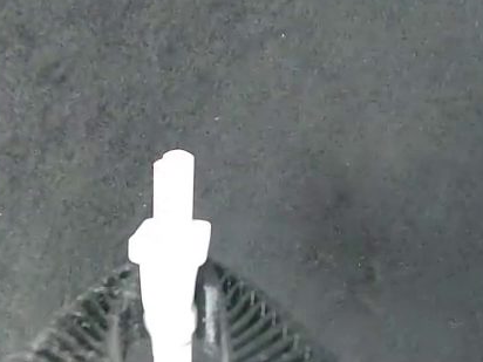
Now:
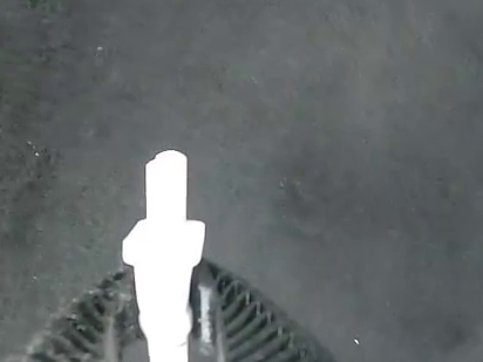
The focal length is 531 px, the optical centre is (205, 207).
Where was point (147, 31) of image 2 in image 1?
[257, 111]
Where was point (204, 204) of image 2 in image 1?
[284, 274]
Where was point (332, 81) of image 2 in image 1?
[417, 177]
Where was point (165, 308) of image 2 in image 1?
moved
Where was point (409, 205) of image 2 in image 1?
[474, 302]
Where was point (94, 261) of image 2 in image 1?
hidden
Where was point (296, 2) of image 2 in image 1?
[393, 103]
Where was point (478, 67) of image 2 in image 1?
out of view
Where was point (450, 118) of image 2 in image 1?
out of view
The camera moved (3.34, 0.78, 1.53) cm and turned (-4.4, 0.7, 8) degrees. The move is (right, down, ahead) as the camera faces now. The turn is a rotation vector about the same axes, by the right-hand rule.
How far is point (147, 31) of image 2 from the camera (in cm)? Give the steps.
In image 1: (257, 111)
Lens distortion: small
With the camera's turn undone = (257, 111) rotated by (4.4, -0.7, -8) degrees = (234, 62)
Parallax in x = 234 - 147 = 87 px
Pixels from centre = 234 - 205 = 29 px
Depth = (focal length * move right - pixels from centre * move ahead) / parallax = (531 * 3.34 - 29 * 1.53) / 87 = (1773.54 - 44.37) / 87 = 1729.17 / 87 = 19.9 cm
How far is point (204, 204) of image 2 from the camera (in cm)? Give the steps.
In image 1: (284, 274)
Lens distortion: small
With the camera's turn undone = (284, 274) rotated by (4.4, -0.7, -8) degrees = (283, 222)
Parallax in x = 283 - 204 = 79 px
Pixels from centre = 283 - 205 = 78 px
Depth = (focal length * move right - pixels from centre * move ahead) / parallax = (531 * 3.34 - 78 * 1.53) / 79 = (1773.54 - 119.34) / 79 = 1654.2 / 79 = 20.9 cm
